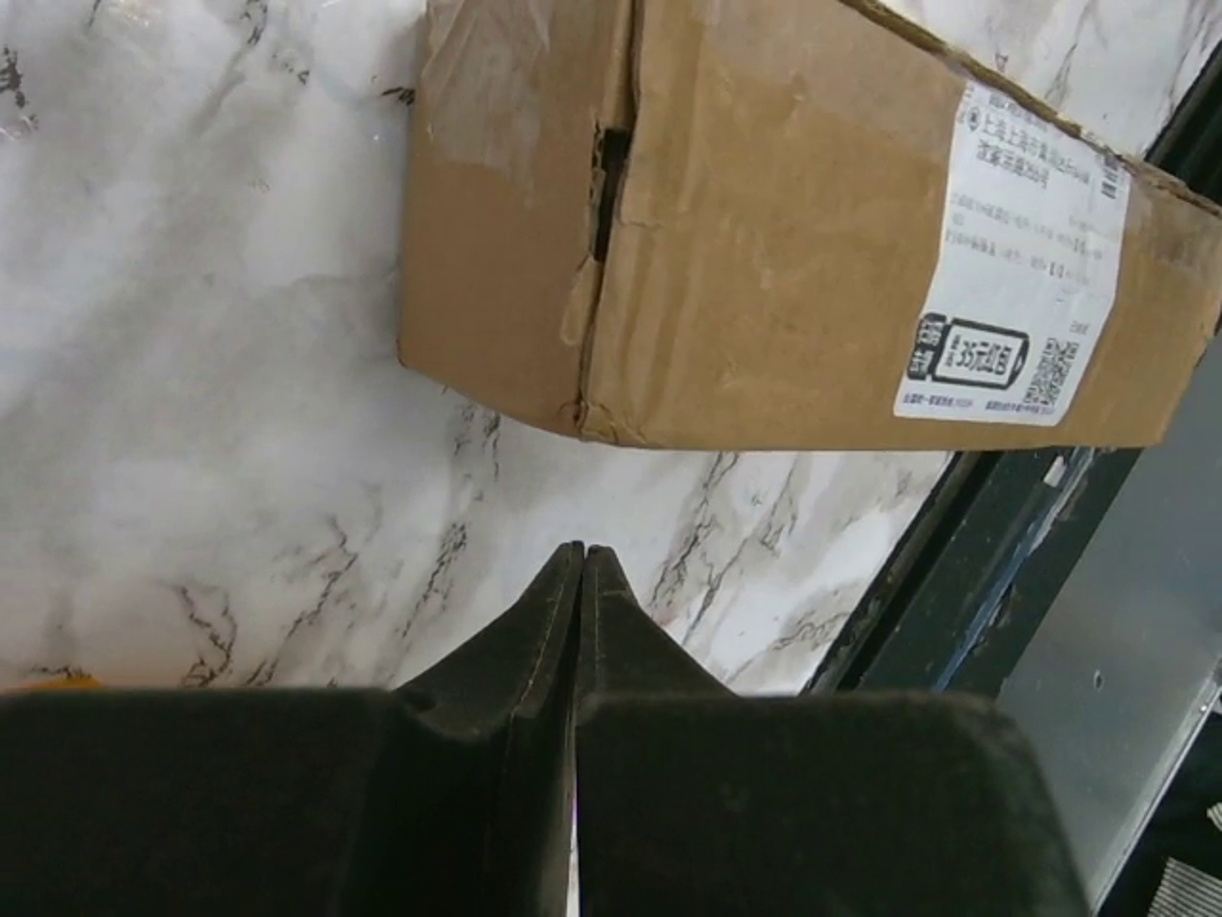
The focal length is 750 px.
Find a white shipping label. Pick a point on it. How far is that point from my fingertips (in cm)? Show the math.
Where the fingertips would meet: pixel (583, 562), depth: about 14.9 cm
White shipping label: pixel (1020, 297), depth: about 16.0 cm
Forward = object depth - fingertip depth = 16.0 - 14.9 = 1.1 cm
Right of the fingertips: about 9.4 cm
Down from the fingertips: about -5.5 cm
Straight-line distance = sqrt(forward^2 + right^2 + down^2) = sqrt(1.1^2 + 9.4^2 + (-5.5)^2) = 10.9 cm
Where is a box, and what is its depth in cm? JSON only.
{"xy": [711, 224], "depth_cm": 10.5}
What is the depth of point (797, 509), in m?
0.260
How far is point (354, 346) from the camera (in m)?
0.158
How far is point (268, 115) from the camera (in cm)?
13.7
